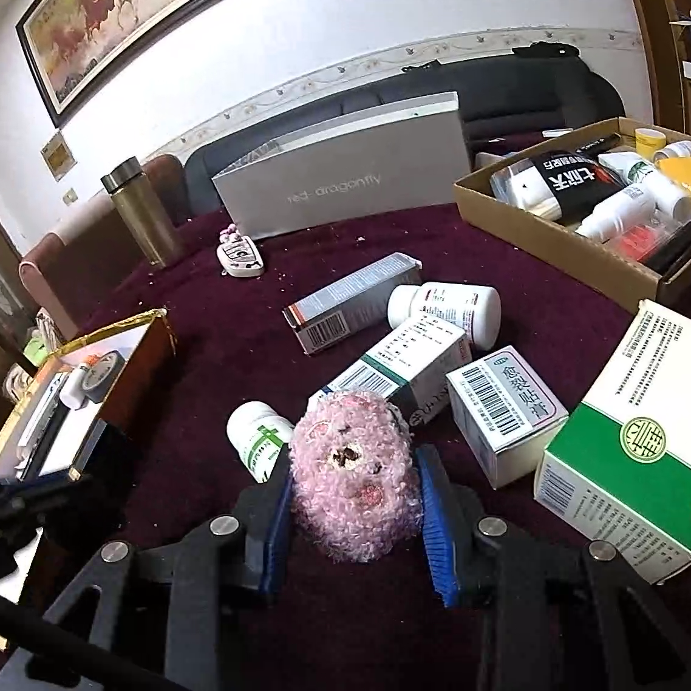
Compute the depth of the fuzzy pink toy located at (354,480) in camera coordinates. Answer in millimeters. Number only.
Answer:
98
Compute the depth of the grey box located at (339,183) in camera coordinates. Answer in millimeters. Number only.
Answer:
357
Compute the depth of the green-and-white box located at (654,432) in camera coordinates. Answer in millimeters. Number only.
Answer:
97
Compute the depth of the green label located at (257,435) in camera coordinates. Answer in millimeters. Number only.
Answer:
175
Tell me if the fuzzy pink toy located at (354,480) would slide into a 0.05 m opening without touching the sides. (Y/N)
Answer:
Y
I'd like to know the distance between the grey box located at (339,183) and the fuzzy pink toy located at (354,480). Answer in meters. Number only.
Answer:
0.339
